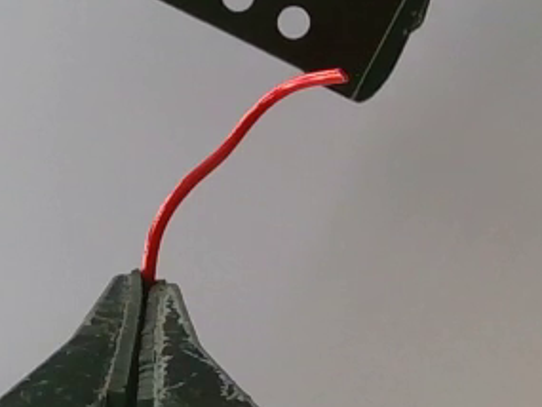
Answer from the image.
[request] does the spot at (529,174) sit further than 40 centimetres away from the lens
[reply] yep
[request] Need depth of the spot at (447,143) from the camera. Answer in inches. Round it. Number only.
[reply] 31
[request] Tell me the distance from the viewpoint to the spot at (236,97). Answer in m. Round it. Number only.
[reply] 0.75
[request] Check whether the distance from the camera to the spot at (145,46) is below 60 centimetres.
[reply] nope
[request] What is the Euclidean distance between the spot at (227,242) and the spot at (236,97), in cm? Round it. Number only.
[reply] 15
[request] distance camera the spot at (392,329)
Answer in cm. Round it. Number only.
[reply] 78
